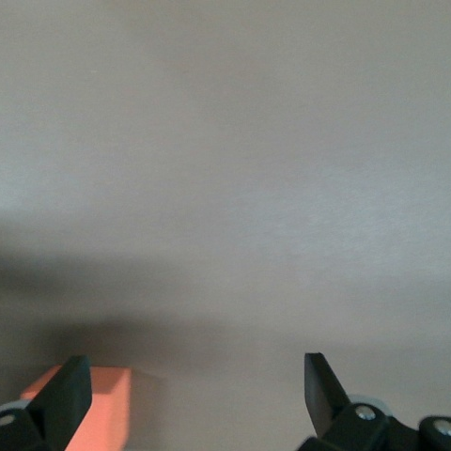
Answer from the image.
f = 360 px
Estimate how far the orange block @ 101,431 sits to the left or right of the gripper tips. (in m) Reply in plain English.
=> Measured sideways from the fingers, the position of the orange block @ 101,431 is 0.071 m left.
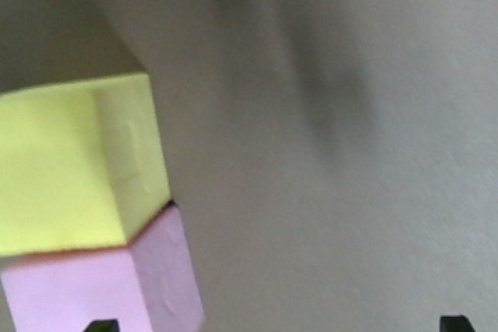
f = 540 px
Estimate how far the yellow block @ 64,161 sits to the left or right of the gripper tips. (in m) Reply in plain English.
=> Measured sideways from the fingers, the position of the yellow block @ 64,161 is 0.087 m left.
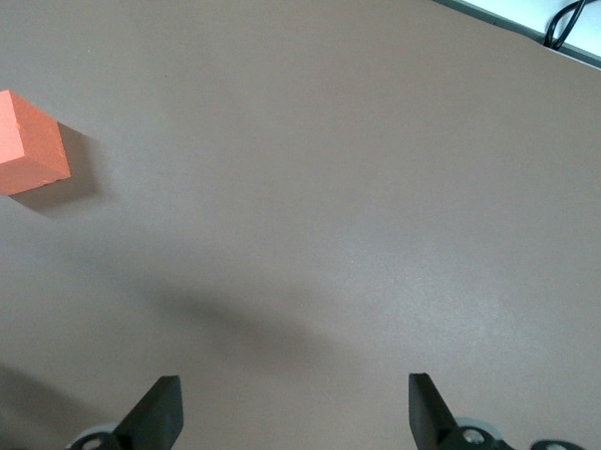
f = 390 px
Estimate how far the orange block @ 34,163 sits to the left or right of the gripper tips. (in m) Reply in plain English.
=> Measured sideways from the fingers, the position of the orange block @ 34,163 is 0.229 m left.
